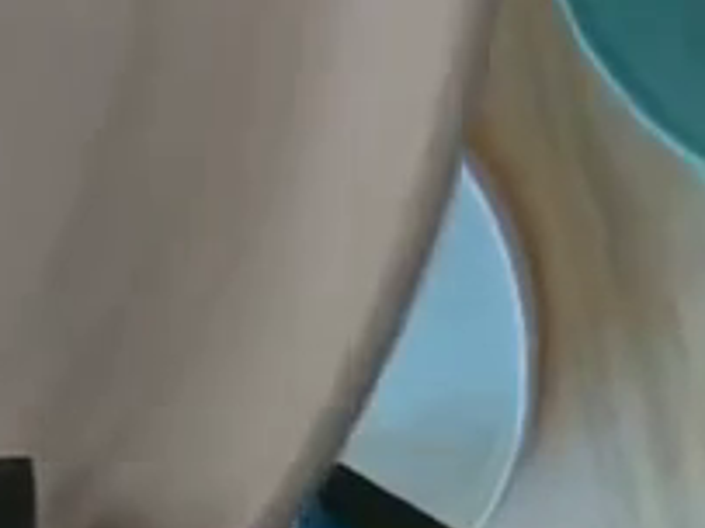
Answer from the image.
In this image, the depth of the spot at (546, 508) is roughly 34.9 cm.
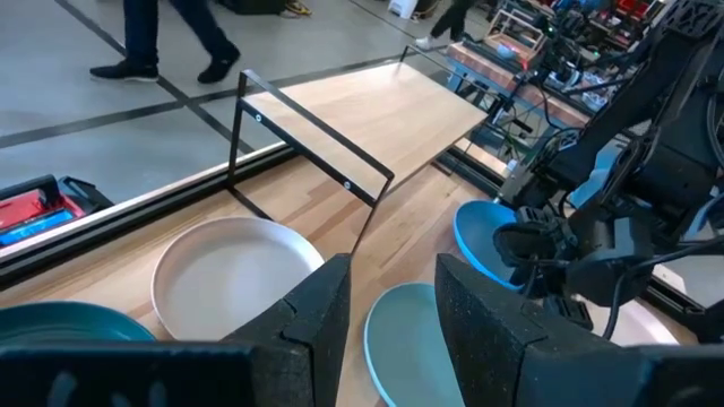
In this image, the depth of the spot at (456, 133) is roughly 55.1 cm.
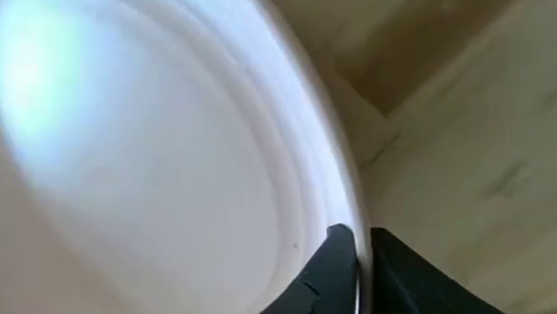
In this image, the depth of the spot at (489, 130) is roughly 10.7 cm.
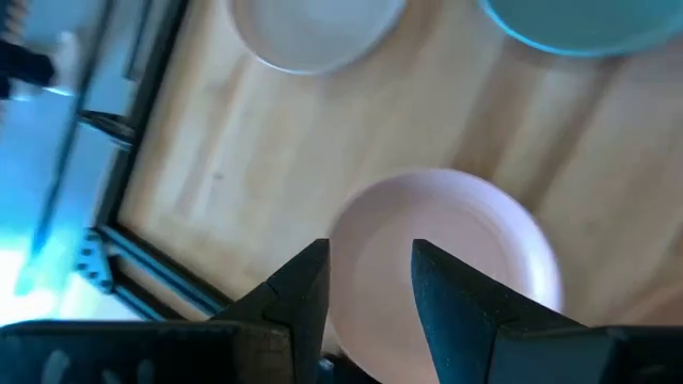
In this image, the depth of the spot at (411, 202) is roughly 31.2 cm.
